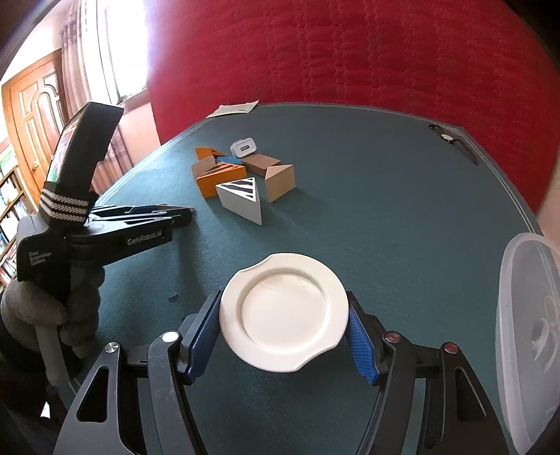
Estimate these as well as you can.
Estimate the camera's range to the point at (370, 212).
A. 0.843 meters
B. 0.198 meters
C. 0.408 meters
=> B
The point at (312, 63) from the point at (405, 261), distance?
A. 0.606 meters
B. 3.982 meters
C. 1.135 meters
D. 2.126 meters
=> A
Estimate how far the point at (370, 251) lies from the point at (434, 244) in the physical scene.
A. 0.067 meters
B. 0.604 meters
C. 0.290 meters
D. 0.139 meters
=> A
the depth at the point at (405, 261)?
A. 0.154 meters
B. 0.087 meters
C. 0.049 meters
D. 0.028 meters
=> A
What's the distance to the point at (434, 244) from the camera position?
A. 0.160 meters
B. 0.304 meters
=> A
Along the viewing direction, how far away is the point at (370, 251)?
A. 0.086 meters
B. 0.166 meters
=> B
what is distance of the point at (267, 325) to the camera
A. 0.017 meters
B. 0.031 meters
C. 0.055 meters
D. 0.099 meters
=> D
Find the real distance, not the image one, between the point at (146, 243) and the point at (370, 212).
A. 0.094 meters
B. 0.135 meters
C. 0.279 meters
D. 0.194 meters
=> D
